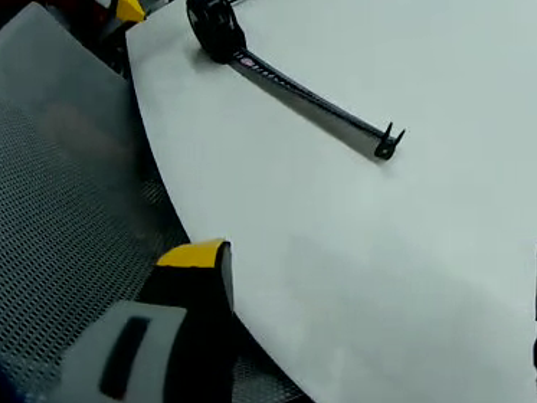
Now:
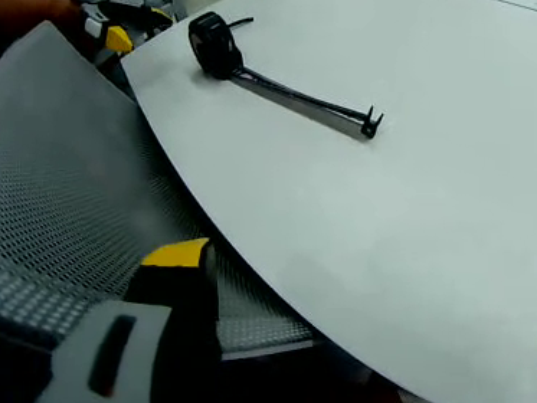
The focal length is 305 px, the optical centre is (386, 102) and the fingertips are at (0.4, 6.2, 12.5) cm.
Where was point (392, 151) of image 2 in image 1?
[409, 176]
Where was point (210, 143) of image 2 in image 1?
[200, 143]
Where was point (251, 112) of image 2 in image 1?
[250, 108]
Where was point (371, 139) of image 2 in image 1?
[387, 161]
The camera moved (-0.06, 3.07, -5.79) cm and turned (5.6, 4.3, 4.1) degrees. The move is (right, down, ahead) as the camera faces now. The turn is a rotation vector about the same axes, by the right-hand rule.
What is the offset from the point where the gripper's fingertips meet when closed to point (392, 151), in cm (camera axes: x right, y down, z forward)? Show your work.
Match in image 1: (409, 176)
Lens distortion: small
With the camera's turn undone = (409, 176) rotated by (-5.6, -4.3, -4.1) degrees = (393, 207)
Parallax in y = 207 − 151 = 56 px
Pixels from centre = 207 − 102 = 105 px
Depth = (focal length × move down − pixels from centre × move ahead) / parallax = (305 × 3.07 − 105 × (-5.79)) / 56 = (936.35 − (-607.95)) / 56 = 1544.3 / 56 = 27.6 cm
Right of the camera = (x − centre x) × depth / focal length = (392 − 386) × 27.6 / 305 = 0.5 cm
Down from the camera = (y − centre y) × depth / focal length = (151 − 102) × 27.6 / 305 = 4.4 cm
Offset = (right, down, depth) − fingertips = (0.5, 4.4, 27.6) − (0.4, 6.2, 12.5) = (0.1, -1.8, 15.1) cm
Would closing now pinch that exact spot? no
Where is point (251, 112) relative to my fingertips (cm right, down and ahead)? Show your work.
Match in image 1: (250, 108)
Lens distortion: small
With the camera's turn undone = (250, 108) rotated by (-5.6, -4.3, -4.1) degrees = (222, 150)
Parallax in y = 150 − 112 = 38 px
Pixels from centre = 150 − 102 = 48 px
Depth = (focal length × move down − pixels from centre × move ahead) / parallax = (305 × 3.07 − 48 × (-5.79)) / 38 = (936.35 − (-277.92)) / 38 = 1214.27 / 38 = 32.0 cm
Right of the camera ≈ -15.3 cm
Down from the camera ≈ 1.2 cm
Offset = (right, down, depth) − fingertips = (-15.3, 1.2, 32.0) − (0.4, 6.2, 12.5) = (-15.7, -5.0, 19.5) cm
Would closing now pinch that exact spot? no
